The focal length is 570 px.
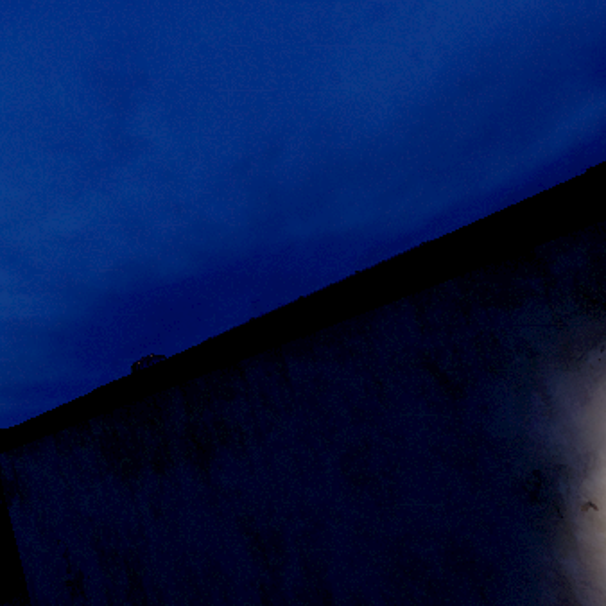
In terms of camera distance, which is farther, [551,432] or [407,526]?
[407,526]

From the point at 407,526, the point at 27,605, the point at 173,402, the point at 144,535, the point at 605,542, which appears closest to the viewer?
the point at 605,542

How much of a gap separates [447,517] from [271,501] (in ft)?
5.04

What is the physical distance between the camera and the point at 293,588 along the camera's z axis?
15.4 ft

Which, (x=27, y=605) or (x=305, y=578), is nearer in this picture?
(x=305, y=578)

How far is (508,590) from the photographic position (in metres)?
3.66

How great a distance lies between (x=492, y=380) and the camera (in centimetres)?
360

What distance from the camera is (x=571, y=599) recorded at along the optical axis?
11.3ft

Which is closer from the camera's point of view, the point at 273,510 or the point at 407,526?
the point at 407,526

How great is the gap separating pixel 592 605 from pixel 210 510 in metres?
3.11

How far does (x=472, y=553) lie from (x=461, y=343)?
1.37 meters

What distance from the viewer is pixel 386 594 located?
13.7 ft

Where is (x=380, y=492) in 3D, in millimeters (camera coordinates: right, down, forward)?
(548, 1362, 4136)

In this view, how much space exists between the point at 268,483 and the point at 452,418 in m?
1.78

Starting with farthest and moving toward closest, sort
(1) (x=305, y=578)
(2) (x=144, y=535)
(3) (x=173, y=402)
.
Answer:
1. (2) (x=144, y=535)
2. (3) (x=173, y=402)
3. (1) (x=305, y=578)

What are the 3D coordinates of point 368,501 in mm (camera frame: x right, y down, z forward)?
(467, 1452, 4204)

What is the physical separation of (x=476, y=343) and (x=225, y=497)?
2734mm

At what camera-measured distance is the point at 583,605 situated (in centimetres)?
341

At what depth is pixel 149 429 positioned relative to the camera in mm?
5640

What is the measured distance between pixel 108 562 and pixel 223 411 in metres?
2.77

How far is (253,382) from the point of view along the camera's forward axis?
15.6 feet

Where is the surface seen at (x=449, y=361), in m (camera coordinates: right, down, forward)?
(0.93, 0.38, 3.75)

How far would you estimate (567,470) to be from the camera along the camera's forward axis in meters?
3.39
